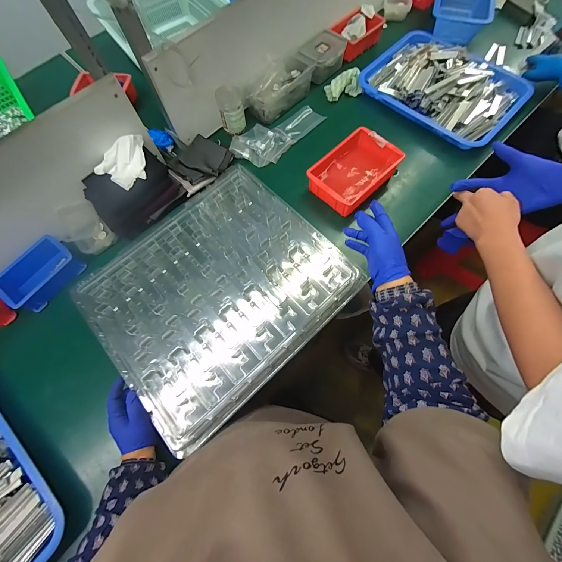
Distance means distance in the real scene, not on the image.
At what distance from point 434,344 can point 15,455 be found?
72.1cm

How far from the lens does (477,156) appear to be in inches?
26.16

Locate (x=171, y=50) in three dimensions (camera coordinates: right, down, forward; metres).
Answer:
(-0.217, -0.457, 0.525)

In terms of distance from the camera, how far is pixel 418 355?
0.354 meters

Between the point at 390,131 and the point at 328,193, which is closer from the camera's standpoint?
the point at 328,193

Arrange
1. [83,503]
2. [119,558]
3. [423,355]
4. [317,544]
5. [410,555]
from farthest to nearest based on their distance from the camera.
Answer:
[83,503]
[423,355]
[119,558]
[317,544]
[410,555]

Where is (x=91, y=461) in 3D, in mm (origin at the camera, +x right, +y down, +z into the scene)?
(-379, 361, 532)

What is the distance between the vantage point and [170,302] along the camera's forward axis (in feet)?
1.775

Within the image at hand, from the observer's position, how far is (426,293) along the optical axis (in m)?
0.365

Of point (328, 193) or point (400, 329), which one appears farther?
point (328, 193)

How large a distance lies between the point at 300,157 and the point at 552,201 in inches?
19.81

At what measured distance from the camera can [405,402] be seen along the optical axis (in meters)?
0.355

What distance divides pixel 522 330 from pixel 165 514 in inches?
17.20

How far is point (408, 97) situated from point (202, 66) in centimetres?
52.5

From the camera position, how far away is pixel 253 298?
51.6 centimetres

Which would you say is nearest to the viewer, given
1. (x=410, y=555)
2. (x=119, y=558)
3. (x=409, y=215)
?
(x=410, y=555)

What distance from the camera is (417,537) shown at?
0.560ft

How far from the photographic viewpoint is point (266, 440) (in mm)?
301

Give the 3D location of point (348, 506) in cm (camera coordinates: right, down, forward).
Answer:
(5.2, 17.4, 20.5)

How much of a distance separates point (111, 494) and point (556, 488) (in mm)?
1477

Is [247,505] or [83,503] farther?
[83,503]

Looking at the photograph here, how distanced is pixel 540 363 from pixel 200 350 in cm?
47.9

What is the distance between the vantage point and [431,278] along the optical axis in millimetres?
1111
